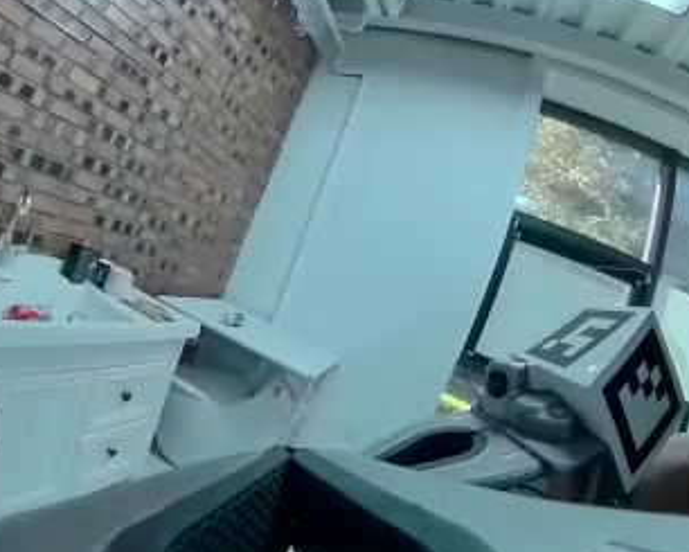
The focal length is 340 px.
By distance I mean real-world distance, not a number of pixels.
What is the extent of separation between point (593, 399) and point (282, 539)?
148mm

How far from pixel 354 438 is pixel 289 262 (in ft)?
3.476

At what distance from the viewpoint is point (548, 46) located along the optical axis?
165.3cm

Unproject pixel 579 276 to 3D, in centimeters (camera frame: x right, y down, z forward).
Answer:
(139.7, -0.7, 186.6)

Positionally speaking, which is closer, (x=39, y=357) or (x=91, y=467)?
(x=39, y=357)

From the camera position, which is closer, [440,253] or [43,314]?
[43,314]

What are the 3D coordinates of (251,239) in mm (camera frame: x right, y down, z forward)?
(-574, -227, 2040)

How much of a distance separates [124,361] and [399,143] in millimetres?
1748

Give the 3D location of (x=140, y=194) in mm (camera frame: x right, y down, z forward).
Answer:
(-817, -339, 1209)

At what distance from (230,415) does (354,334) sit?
776 millimetres

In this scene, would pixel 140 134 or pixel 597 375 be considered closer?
pixel 597 375

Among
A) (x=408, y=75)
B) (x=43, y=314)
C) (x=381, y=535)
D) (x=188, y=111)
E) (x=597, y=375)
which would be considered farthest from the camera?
(x=408, y=75)

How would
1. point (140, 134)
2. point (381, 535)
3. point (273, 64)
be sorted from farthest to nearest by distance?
point (273, 64)
point (140, 134)
point (381, 535)

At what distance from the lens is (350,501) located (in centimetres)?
7.1

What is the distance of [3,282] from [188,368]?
987 mm

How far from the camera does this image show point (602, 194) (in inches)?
75.15

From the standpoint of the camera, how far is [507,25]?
1.715m

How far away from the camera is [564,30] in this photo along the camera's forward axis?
163.3cm

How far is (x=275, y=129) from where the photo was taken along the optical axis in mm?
1953

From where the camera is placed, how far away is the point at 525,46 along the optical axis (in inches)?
67.83

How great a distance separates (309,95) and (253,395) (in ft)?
6.052

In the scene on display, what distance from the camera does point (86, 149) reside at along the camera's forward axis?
0.917 m

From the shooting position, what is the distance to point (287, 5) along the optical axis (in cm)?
158.4
